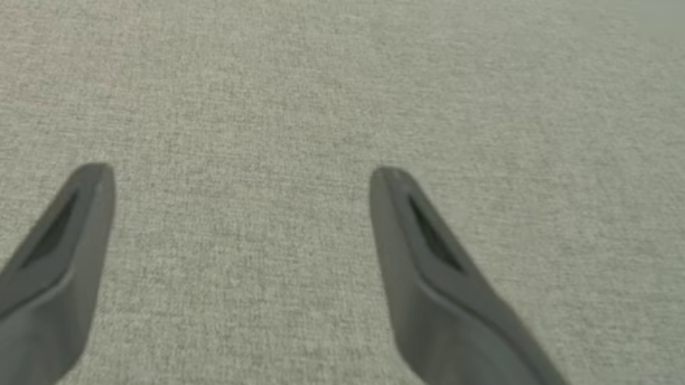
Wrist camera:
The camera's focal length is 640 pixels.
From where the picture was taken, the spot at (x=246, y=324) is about seventeen centimetres away.
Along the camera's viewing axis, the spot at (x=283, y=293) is eighteen centimetres out.
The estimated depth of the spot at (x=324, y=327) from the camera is eighteen centimetres.
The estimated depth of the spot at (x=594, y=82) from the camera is thirty-one centimetres.
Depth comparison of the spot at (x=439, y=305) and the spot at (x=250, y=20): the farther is the spot at (x=250, y=20).
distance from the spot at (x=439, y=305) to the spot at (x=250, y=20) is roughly twenty-three centimetres
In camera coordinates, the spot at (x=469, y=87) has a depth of twenty-eight centimetres.
